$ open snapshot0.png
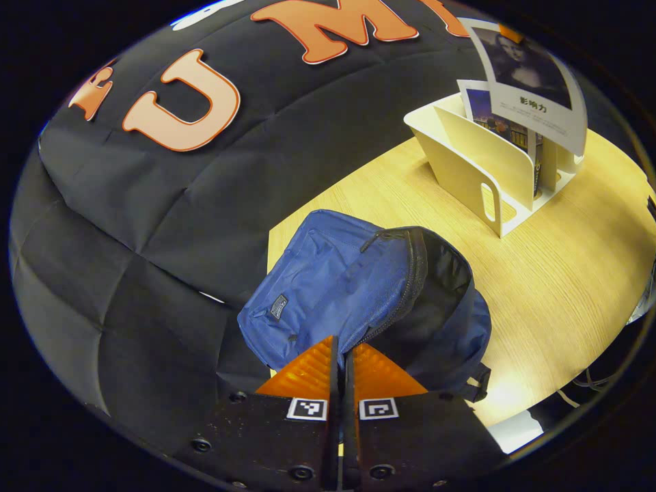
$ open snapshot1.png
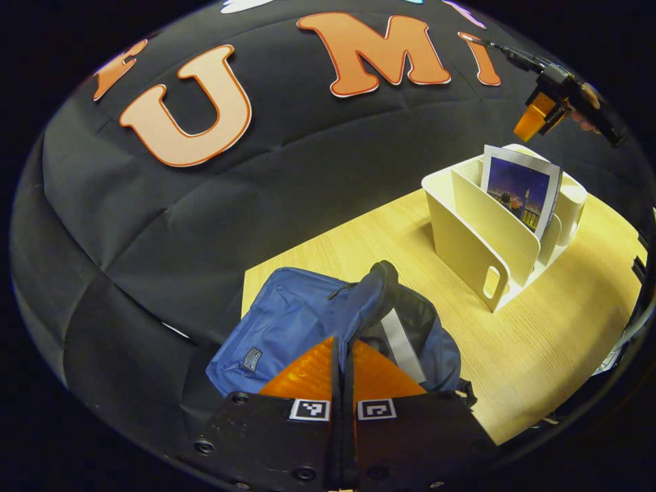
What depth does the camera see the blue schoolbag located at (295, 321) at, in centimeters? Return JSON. {"answer_cm": 37.6}
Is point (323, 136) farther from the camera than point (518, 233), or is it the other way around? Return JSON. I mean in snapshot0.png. {"answer": "point (323, 136)"}
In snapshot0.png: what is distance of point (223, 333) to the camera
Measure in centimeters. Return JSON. {"answer_cm": 62.5}
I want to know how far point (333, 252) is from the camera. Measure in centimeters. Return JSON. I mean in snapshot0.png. {"answer_cm": 42.2}
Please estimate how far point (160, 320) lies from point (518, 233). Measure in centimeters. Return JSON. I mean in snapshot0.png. {"answer_cm": 92.2}
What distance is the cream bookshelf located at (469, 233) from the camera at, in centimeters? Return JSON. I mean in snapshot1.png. {"answer_cm": 30.0}
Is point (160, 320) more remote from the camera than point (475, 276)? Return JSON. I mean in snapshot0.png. {"answer": true}
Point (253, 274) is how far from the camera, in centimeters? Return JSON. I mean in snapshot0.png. {"answer_cm": 77.2}
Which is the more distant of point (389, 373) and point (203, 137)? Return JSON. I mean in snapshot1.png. {"answer": "point (203, 137)"}
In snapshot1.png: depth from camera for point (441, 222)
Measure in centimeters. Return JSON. {"answer_cm": 38.2}
